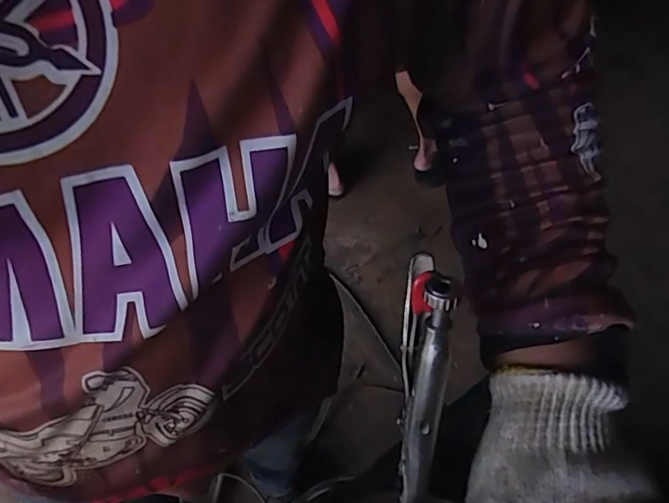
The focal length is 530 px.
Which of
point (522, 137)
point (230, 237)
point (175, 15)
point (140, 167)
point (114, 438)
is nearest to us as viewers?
point (175, 15)

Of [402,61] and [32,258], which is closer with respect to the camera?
[32,258]

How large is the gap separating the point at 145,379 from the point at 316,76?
15.7cm

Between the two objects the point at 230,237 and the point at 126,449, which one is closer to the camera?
the point at 230,237

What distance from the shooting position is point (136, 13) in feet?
0.543

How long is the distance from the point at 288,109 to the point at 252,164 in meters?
0.026

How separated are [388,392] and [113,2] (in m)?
1.195

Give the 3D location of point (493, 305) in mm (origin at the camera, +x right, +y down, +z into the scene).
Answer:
(91, 31, 308)

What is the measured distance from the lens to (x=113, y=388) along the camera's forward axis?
0.238 meters

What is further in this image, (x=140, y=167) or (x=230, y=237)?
(x=230, y=237)

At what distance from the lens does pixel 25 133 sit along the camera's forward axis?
0.175 metres

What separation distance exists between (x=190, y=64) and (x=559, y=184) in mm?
212

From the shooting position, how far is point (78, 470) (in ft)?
0.877

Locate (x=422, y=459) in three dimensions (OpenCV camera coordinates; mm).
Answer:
(46, 110, 276)

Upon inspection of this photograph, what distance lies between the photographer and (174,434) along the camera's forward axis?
26.5cm

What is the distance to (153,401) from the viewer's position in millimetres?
251

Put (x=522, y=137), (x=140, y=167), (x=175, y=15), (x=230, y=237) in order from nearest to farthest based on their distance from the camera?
(x=175, y=15) → (x=140, y=167) → (x=230, y=237) → (x=522, y=137)

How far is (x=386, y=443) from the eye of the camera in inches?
46.56

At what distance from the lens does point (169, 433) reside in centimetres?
26.4

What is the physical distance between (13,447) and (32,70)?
7.47 inches

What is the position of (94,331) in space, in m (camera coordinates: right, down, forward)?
(-0.107, 0.035, 0.226)

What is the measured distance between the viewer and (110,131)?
18.7 centimetres

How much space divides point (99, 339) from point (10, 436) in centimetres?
8.0
